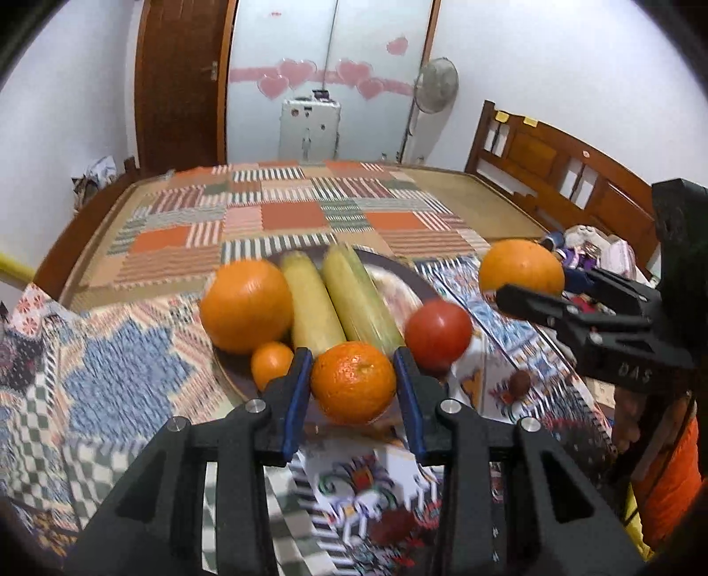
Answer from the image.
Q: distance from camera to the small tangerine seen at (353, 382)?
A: 10.0cm
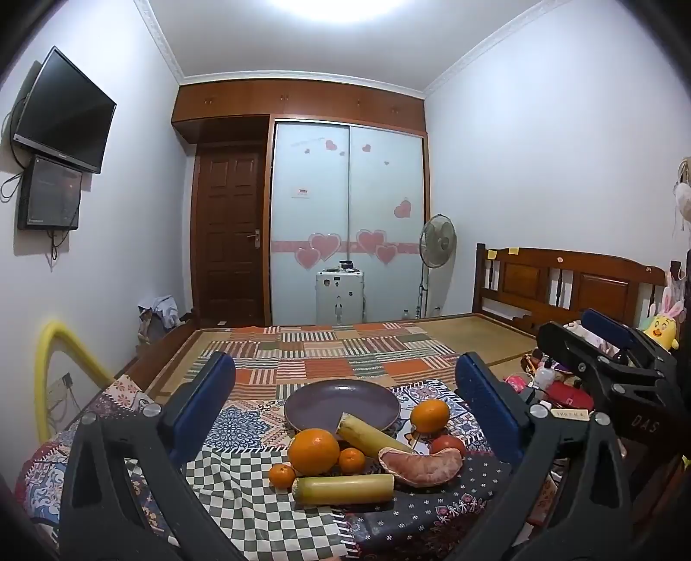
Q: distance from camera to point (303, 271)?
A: 232.0cm
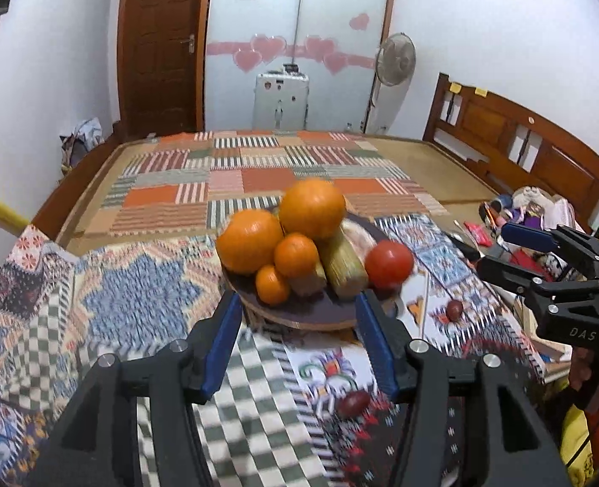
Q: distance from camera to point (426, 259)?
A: 32.1cm
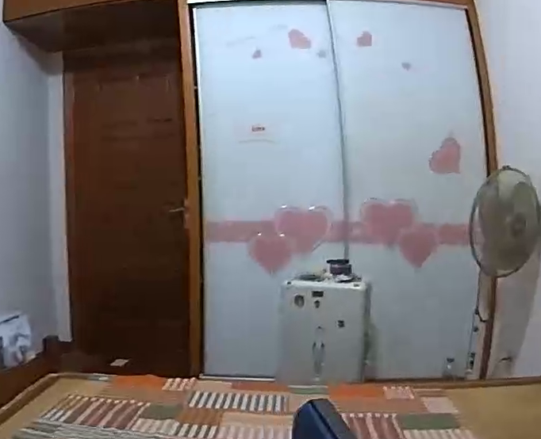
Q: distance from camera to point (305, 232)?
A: 236.2cm
